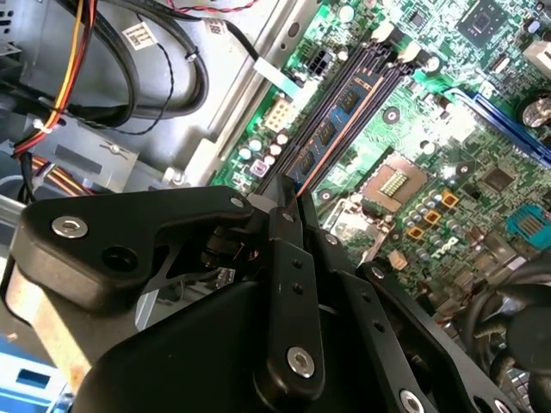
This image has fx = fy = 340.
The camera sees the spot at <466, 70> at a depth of 22 centimetres.
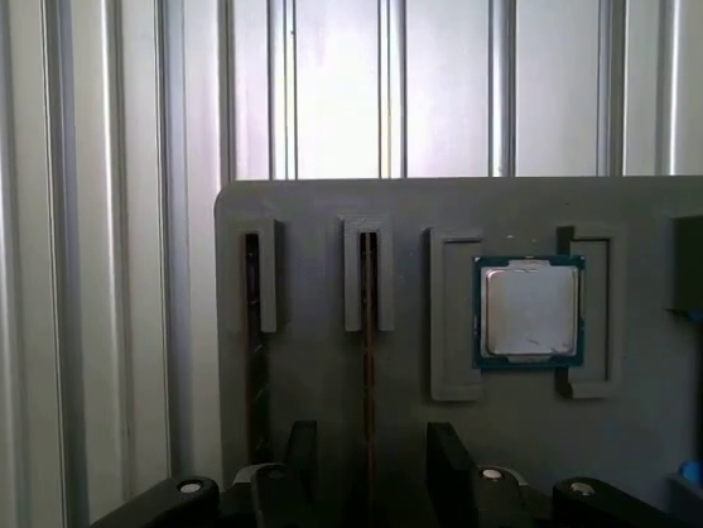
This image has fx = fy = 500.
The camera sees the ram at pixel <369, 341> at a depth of 17 centimetres.
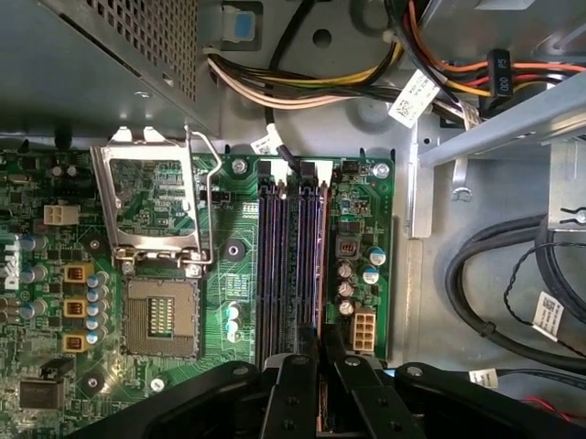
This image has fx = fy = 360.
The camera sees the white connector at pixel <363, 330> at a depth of 18 centimetres.
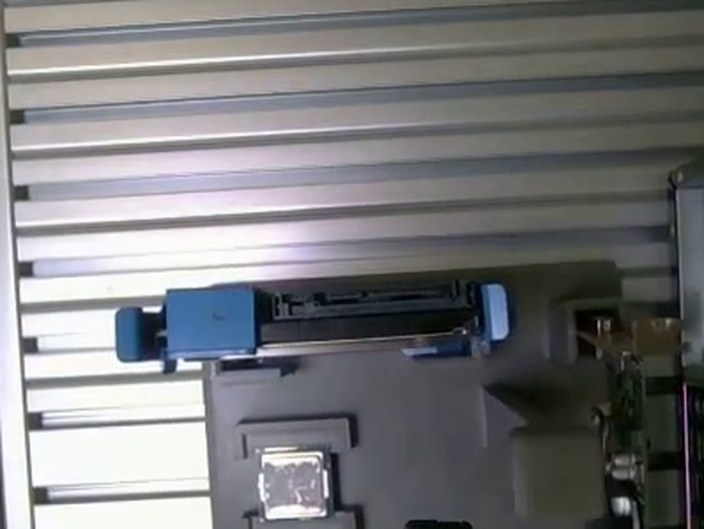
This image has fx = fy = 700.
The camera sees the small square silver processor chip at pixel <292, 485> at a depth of 34 centimetres.
